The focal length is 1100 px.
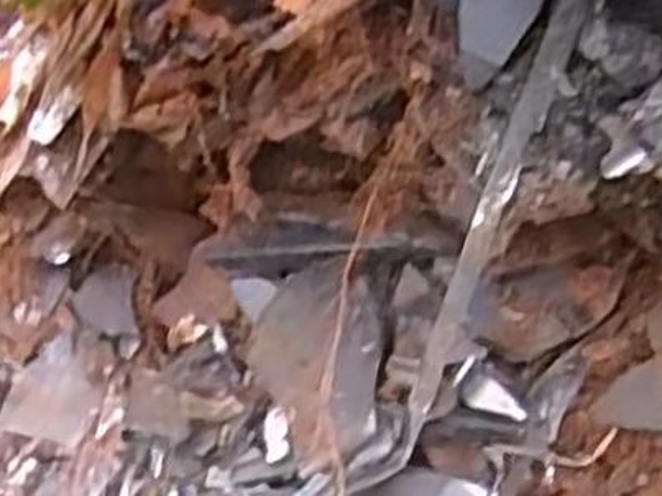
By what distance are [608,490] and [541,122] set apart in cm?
23.9

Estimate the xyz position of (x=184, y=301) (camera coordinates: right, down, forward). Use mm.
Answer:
(-113, 42, 865)

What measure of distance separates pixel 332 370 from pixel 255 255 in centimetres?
14.3

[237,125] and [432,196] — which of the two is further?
[237,125]

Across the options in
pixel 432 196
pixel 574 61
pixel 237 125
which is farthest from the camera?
pixel 237 125

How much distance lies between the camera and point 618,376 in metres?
0.678

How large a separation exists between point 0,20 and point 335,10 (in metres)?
0.229

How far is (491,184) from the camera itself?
665 millimetres

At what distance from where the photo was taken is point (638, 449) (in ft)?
2.188

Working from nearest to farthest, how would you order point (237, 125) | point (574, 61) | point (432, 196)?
point (574, 61), point (432, 196), point (237, 125)

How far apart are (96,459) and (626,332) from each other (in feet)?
1.325

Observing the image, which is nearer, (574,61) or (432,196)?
(574,61)

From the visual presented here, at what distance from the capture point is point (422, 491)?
720 millimetres

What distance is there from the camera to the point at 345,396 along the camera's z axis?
0.738 meters

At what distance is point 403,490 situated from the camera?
72.6 centimetres

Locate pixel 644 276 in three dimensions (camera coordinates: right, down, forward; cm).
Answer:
(20.9, 1.9, 72.4)

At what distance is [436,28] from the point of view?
715 millimetres

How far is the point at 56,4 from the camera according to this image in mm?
759

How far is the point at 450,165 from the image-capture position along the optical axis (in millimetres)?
688

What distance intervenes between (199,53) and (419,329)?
0.237 metres

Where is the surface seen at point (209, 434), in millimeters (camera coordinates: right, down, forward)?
(-86, 133, 782)

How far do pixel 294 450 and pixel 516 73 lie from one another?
0.297m

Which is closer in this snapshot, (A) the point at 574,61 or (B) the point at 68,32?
(A) the point at 574,61
